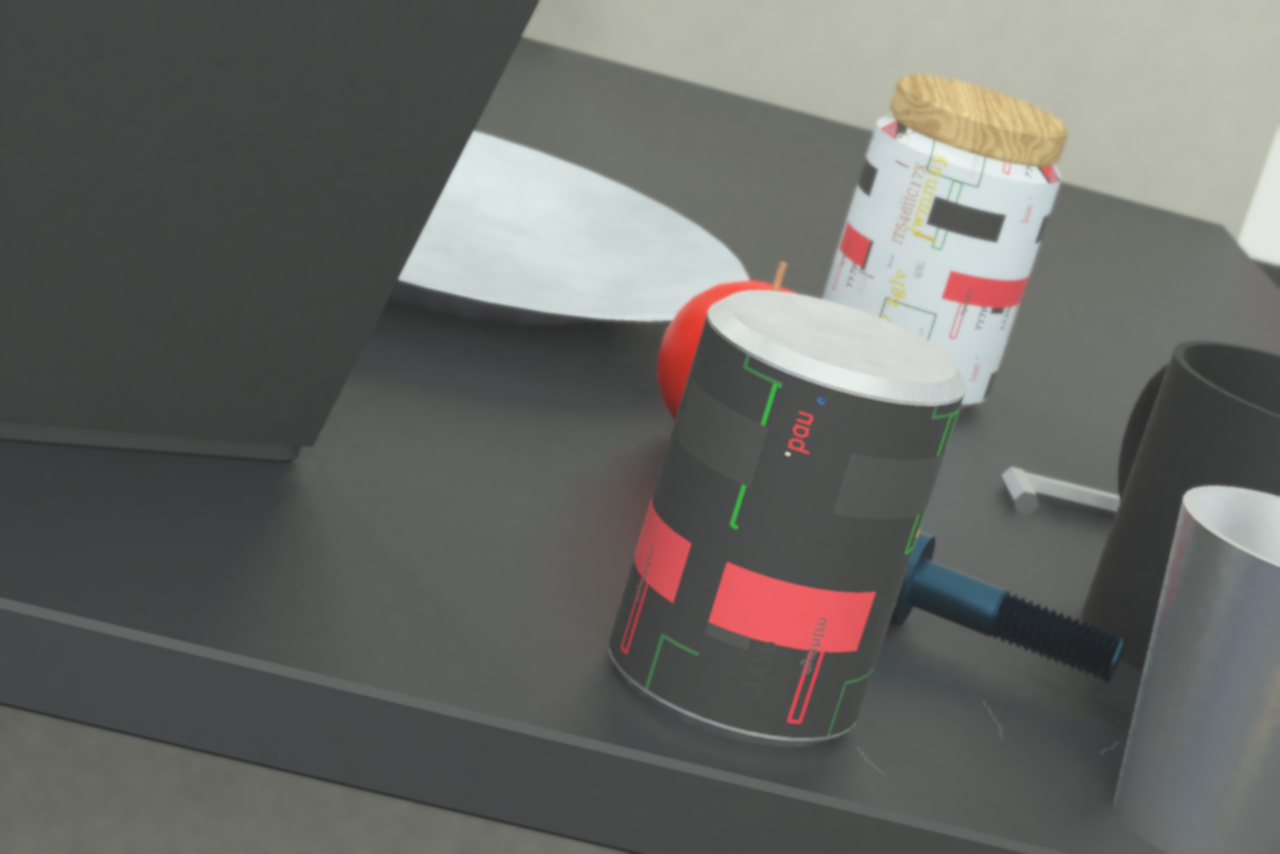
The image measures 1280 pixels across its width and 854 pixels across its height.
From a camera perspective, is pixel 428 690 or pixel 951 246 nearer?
pixel 428 690

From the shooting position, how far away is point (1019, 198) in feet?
3.75

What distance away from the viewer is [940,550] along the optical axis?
1.01 m

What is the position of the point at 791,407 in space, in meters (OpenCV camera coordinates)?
(0.040, -0.005, 0.779)

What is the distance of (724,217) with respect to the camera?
1383mm

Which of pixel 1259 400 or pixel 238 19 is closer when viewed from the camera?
pixel 238 19

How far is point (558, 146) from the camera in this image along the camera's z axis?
4.677ft

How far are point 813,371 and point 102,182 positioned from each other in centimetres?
20.2

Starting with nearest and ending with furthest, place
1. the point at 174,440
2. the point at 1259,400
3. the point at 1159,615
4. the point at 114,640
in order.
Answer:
the point at 114,640 → the point at 1159,615 → the point at 174,440 → the point at 1259,400

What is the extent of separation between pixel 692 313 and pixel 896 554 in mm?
241

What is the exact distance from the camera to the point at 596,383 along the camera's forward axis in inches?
42.64

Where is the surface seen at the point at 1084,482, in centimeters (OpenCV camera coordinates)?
(17.1, 2.1, 113.8)

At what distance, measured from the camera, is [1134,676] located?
0.95 m

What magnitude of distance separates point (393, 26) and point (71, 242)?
0.11 meters

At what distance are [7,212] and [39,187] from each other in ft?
0.04

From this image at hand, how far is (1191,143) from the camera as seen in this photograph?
5.550 ft

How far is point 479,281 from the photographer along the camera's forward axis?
1.15 meters
